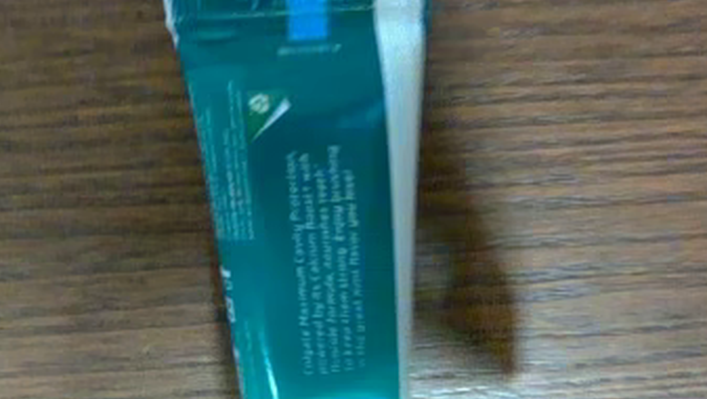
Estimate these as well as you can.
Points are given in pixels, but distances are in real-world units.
est. distance pixel <271, 76> to pixel <263, 229>	0.7 inches
camera-to-pixel <215, 45> distance	3.2 inches
farthest of pixel <263, 229> and pixel <674, 376>	pixel <674, 376>
pixel <271, 76> or pixel <433, 118> in front	pixel <271, 76>
